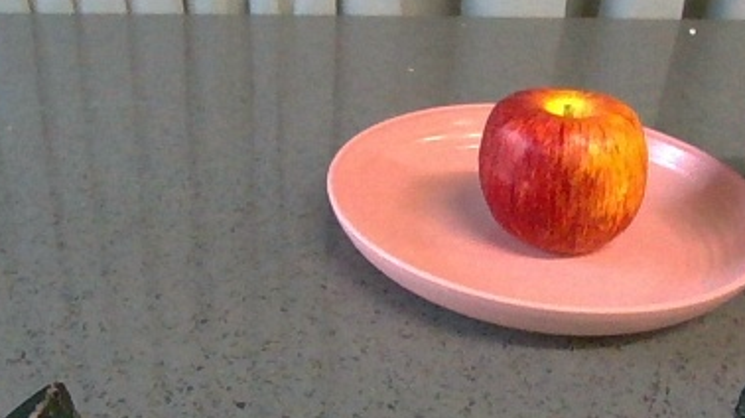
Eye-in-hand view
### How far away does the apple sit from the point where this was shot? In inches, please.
12.2

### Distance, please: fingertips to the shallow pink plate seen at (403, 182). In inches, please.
11.8

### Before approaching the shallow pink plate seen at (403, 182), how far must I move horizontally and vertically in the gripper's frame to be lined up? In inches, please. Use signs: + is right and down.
1.3, 4.3

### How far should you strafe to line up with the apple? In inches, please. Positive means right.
3.5

